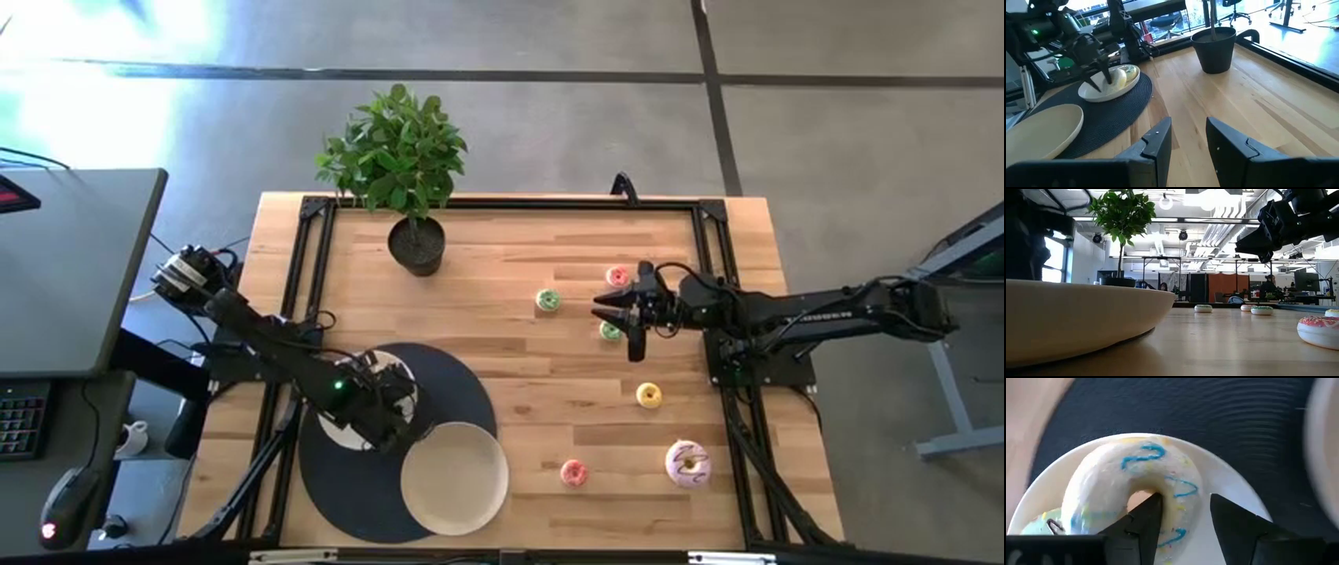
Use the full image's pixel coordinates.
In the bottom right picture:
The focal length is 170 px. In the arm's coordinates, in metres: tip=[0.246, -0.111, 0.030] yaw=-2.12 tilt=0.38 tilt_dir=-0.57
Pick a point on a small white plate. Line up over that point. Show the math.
Small white plate: pixel (1235, 487)
Spot straight below the gripper: (1189, 502)
Error right in the picture ≈ 0.037 m
Error up in the picture ≈ 0.009 m
Picture right, in the arm's axes = (cos(yaw), sin(yaw)) = (cos(-2.12), sin(-2.12)) = (-0.522, -0.853)
Picture up, in the arm's axes = (-sin(yaw), cos(yaw)) = (0.853, -0.522)
Move = error right · picture right + error up · picture up = 0.037 · (-0.522, -0.853) + 0.009 · (0.853, -0.522) = (-0.012, -0.036) m
New position = tip + move = (0.246, -0.111) + (-0.012, -0.036) = (0.234, -0.147) m
Distance to move = √((-0.012)² + (-0.036)²) = 0.038 m
Lined up before moving (within 0.02 m)? 0.038 ≥ 0.02, so no
